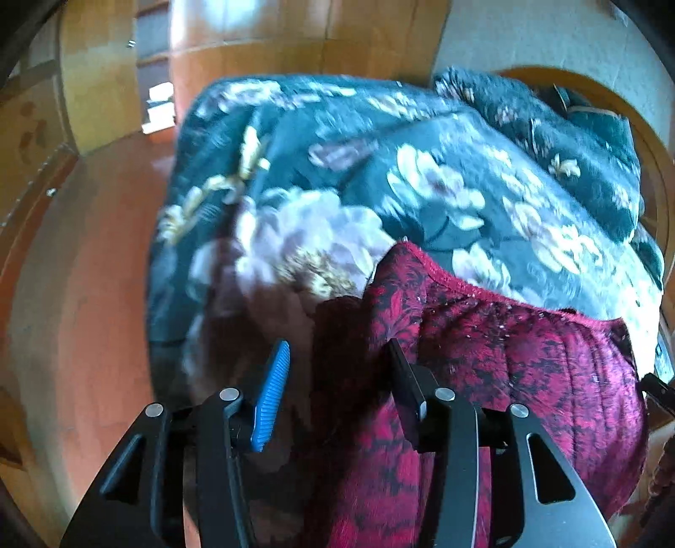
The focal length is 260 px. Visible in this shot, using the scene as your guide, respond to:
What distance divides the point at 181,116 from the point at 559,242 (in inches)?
82.31

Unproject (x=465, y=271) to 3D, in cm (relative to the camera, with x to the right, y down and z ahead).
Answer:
(13.8, -1.1, 25.8)

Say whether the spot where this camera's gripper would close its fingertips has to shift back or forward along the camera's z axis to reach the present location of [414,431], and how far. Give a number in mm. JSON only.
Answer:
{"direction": "back", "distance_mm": 60}

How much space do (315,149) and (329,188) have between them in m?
0.11

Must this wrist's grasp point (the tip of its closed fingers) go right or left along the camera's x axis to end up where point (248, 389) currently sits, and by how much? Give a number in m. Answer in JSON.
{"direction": "left", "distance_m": 0.030}

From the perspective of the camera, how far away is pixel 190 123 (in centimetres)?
44.7

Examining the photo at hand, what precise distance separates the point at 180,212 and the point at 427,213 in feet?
0.99

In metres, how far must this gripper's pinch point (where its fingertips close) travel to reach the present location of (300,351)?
0.06

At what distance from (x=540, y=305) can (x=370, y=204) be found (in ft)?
0.82

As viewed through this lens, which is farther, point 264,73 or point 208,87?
point 264,73

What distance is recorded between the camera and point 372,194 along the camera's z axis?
30.0cm

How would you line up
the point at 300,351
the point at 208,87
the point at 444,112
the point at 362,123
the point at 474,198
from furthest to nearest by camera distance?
the point at 444,112
the point at 208,87
the point at 362,123
the point at 474,198
the point at 300,351

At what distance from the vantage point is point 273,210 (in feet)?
0.86

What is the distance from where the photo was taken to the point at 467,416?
0.206 feet

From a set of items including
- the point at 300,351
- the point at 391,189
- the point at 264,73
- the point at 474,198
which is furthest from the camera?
the point at 264,73

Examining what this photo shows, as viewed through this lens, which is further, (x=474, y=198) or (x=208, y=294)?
(x=474, y=198)

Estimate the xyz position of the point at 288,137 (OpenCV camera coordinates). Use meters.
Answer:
(-0.075, -0.220, 0.349)

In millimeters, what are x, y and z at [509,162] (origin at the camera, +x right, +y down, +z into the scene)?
(498, -346, 574)

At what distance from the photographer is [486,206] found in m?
0.36

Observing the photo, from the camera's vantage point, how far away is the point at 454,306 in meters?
0.17

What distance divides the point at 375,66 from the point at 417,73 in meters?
0.44

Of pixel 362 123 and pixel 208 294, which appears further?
pixel 362 123

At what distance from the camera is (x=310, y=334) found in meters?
0.19

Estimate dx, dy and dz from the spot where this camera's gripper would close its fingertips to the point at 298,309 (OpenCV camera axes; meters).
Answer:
(-0.030, -0.013, 0.071)

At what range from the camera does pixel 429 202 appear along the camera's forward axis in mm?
325

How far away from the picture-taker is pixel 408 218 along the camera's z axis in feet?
0.97

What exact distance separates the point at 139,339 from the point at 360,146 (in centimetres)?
86.2
